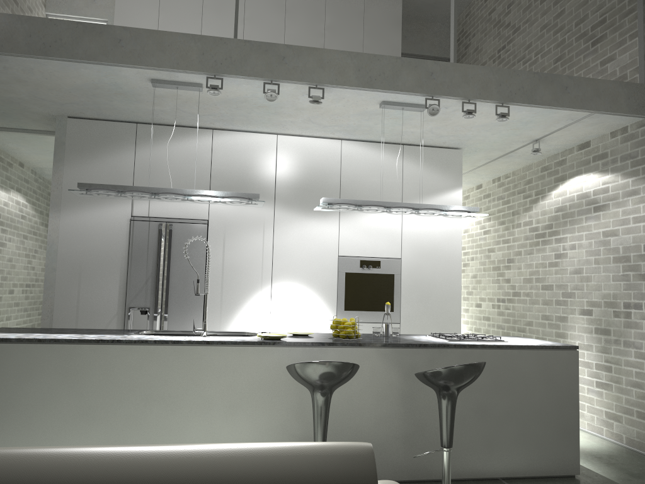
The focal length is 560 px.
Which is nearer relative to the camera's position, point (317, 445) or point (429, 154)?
point (317, 445)

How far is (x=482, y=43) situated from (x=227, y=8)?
3.82m

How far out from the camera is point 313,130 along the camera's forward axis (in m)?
5.82

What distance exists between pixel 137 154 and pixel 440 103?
3023mm

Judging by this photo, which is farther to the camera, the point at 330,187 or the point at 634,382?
the point at 330,187

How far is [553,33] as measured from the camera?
6.59 meters

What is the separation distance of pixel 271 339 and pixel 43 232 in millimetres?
3436

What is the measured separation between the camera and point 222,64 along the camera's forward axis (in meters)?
4.37

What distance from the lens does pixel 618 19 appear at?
5.49m

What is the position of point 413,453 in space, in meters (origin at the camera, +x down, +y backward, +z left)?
(1.51, -3.98, -0.65)

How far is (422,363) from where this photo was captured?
405 cm

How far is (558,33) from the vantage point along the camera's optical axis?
21.3 ft

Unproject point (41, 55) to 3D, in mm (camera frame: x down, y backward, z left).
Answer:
(-1380, -4127, 2073)

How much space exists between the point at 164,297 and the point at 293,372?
258 cm

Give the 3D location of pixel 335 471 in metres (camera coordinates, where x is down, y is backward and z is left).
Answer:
(0.91, -2.21, -0.05)

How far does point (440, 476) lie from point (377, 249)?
2591 millimetres

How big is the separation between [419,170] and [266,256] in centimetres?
194

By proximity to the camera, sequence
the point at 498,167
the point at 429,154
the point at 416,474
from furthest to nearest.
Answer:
the point at 498,167 → the point at 429,154 → the point at 416,474

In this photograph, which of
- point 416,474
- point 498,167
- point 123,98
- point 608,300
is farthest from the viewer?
point 498,167

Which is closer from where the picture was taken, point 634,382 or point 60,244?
point 634,382

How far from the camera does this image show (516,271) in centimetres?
714

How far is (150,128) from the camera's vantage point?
570cm

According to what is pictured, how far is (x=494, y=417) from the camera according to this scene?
162 inches
